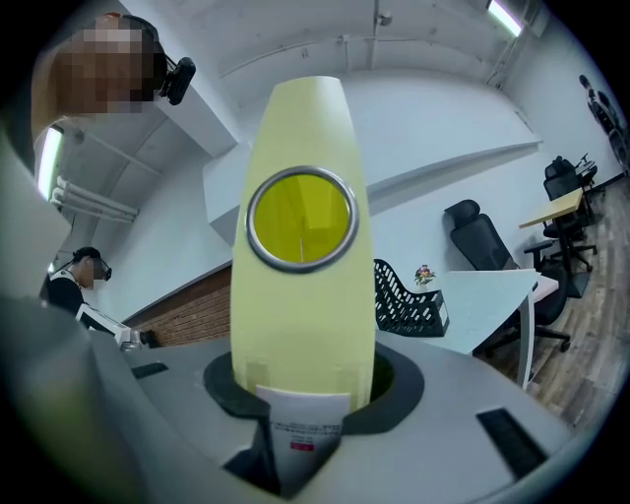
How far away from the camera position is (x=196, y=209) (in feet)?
3.551

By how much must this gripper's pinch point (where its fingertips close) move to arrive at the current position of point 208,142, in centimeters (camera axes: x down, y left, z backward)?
(-78.3, 71.3, -63.9)

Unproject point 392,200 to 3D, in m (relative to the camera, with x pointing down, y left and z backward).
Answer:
(-0.369, -0.577, -1.002)

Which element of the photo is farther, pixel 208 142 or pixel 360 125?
pixel 360 125

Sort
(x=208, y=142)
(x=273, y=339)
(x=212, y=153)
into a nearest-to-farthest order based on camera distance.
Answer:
(x=273, y=339) < (x=208, y=142) < (x=212, y=153)

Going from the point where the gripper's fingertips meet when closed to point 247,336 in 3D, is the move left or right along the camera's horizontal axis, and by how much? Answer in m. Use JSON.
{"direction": "left", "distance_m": 0.020}

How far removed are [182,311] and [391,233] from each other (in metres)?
2.001

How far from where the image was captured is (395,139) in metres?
0.904

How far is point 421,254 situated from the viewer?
91.8cm

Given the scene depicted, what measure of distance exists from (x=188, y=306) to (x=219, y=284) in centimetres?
47.9

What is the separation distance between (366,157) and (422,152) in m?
0.473

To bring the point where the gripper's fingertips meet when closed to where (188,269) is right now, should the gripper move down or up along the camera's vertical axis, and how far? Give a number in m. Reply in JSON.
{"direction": "down", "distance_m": 0.109}

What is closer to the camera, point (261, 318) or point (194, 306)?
point (261, 318)

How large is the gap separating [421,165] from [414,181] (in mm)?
168

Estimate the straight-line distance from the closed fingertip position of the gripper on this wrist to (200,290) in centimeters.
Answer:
149.2

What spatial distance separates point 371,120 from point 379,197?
692mm

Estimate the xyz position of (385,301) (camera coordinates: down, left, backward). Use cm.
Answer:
(19.5, -26.6, -51.1)

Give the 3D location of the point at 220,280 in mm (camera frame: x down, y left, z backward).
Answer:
(255, 789, -1122)

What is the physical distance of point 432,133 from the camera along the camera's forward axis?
871 mm

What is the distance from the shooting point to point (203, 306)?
1112mm

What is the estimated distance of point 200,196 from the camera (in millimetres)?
1093

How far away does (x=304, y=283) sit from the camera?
58 mm

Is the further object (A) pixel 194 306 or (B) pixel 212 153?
(A) pixel 194 306

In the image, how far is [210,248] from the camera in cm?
101.7

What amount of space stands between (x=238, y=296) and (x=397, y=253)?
106.9 centimetres

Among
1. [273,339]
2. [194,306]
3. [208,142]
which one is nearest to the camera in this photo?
[273,339]

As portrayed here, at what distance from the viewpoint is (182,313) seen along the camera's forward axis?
1.130m
